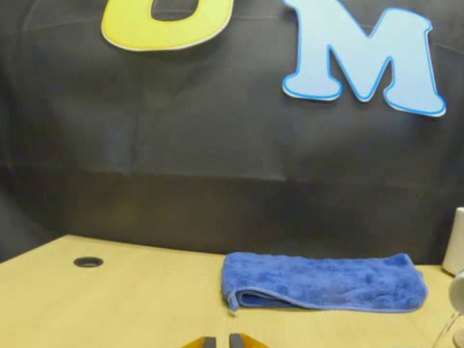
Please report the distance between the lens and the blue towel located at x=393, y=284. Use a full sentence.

From the lens, the blue towel located at x=393, y=284 is about 0.479 metres away.

